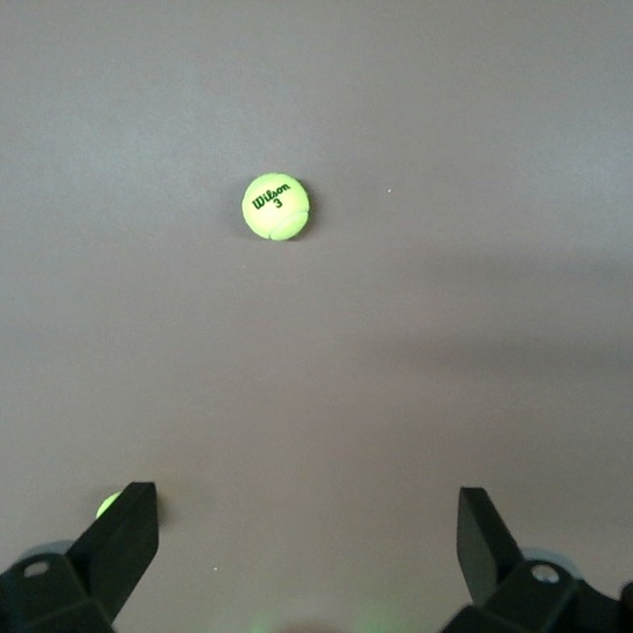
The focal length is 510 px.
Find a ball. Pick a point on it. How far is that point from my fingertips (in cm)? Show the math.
Where the fingertips would meet: pixel (308, 515), depth ≈ 16.4 cm
Ball: pixel (276, 203), depth ≈ 51.1 cm
Forward = object depth - fingertip depth = 51.1 - 16.4 = 34.7 cm
Right of the fingertips ≈ -5.4 cm
Down from the fingertips ≈ -18.1 cm
Total distance = √(forward² + right² + down²) = √(34.7² + (-5.4)² + (-18.1)²) = 39.5 cm
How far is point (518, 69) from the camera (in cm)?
53.5
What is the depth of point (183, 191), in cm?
56.7
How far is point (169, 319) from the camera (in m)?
0.60
